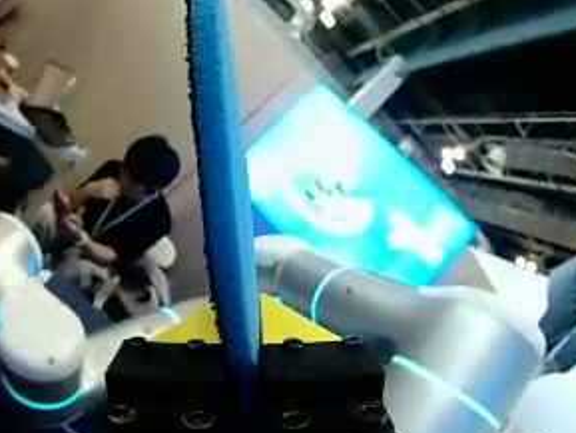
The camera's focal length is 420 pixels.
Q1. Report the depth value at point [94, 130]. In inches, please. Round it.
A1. 81 inches

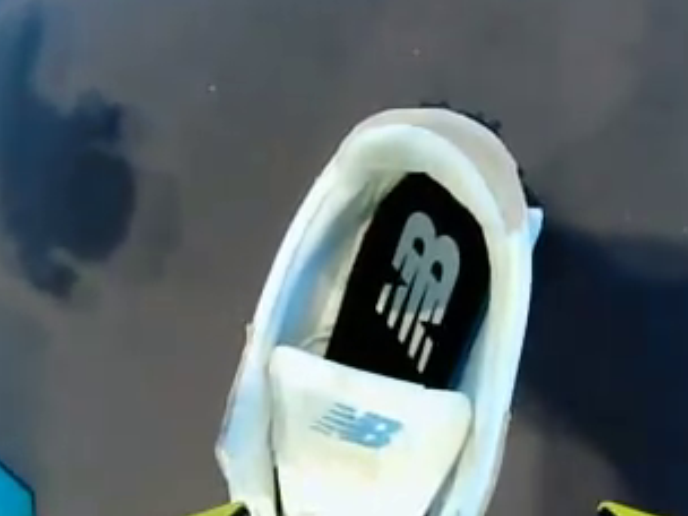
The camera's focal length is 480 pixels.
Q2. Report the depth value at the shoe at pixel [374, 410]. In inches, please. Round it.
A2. 5 inches

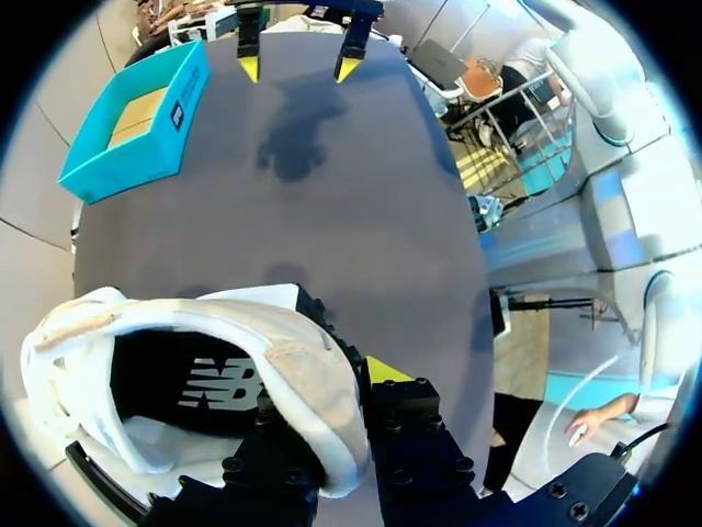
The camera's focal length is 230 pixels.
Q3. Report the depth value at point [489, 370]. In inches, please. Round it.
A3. 17 inches

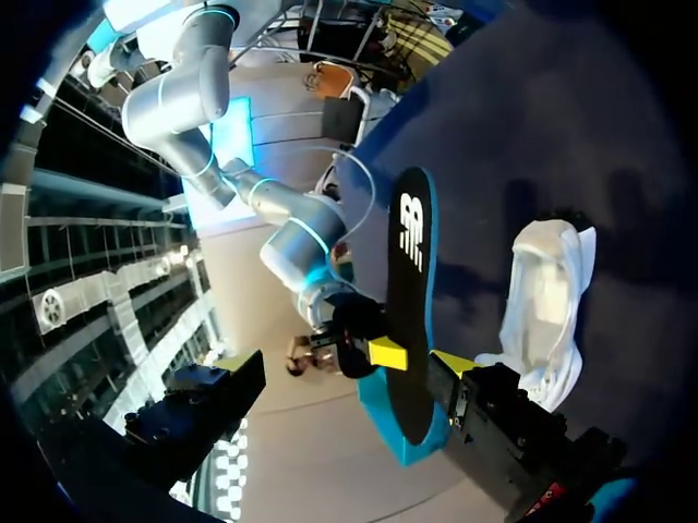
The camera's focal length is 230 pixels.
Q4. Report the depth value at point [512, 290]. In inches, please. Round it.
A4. 8 inches

